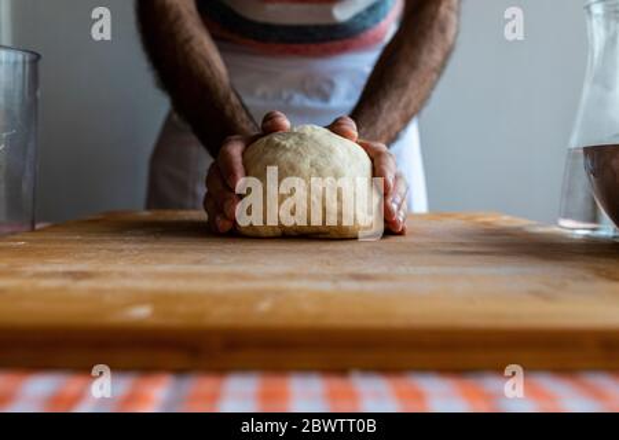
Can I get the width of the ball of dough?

0.13 m

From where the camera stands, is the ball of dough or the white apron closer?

the ball of dough

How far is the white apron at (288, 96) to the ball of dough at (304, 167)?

0.47 m

